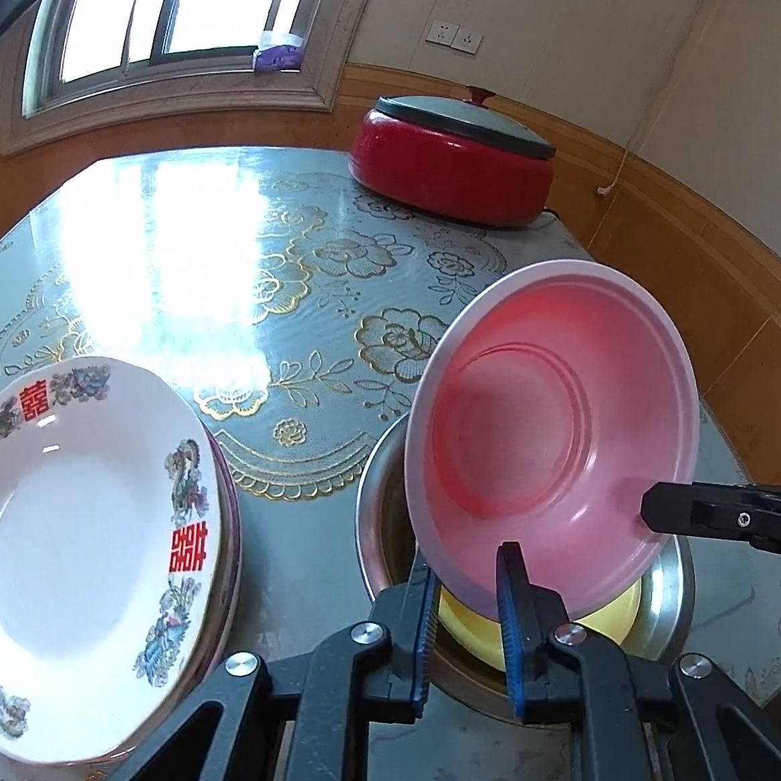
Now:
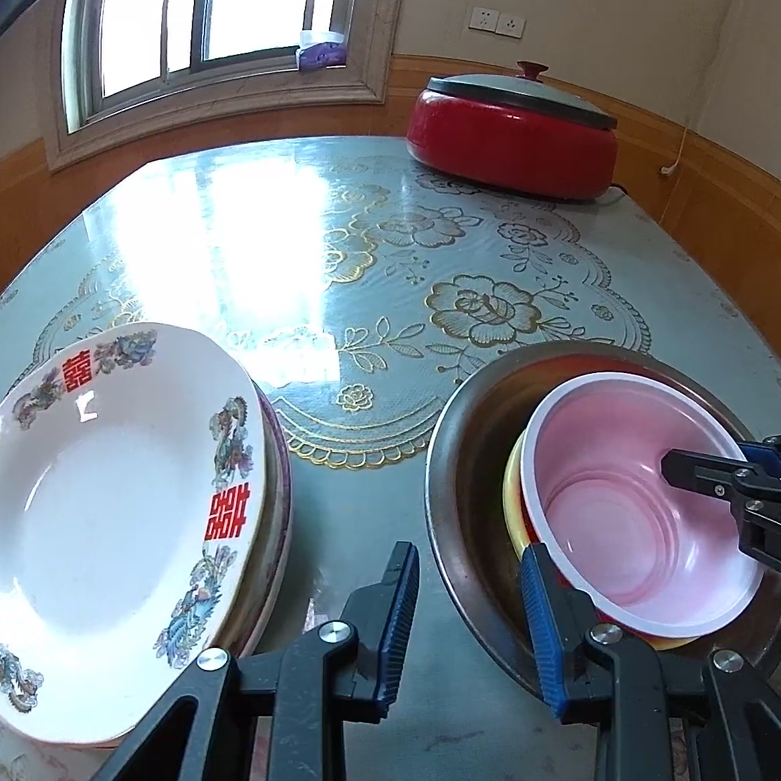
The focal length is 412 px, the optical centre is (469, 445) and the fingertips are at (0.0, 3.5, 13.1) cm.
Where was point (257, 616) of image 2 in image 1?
[218, 639]
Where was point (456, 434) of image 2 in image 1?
[384, 468]
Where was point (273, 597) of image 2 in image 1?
[229, 622]
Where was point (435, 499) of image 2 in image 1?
[365, 529]
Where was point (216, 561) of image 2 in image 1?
[182, 591]
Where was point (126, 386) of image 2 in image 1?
[83, 418]
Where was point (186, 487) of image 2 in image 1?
[144, 518]
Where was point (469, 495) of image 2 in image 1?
[394, 524]
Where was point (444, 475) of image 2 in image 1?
[374, 506]
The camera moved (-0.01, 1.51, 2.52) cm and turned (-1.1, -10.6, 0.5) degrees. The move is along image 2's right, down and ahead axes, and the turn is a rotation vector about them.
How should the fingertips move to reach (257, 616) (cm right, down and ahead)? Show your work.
Match in image 1: (218, 639)
Lens distortion: too large to triangulate
Estimated depth: about 11.6 cm
Right of the camera: about -7.1 cm
Down from the camera: about 5.7 cm
Offset = (right, down, depth) - fingertips = (-7.1, 5.7, 11.6) - (0.0, 3.5, 13.1) = (-7.1, 2.2, -1.5) cm
Between the fingers? no
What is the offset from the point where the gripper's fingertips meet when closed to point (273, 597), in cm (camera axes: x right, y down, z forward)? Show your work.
Match in image 1: (229, 622)
Lens distortion: too large to triangulate
Estimated depth: about 12.7 cm
Right of the camera: about -7.0 cm
Down from the camera: about 5.4 cm
Offset = (right, down, depth) - fingertips = (-7.0, 5.4, 12.7) - (0.0, 3.5, 13.1) = (-7.0, 1.9, -0.4) cm
Between the fingers? no
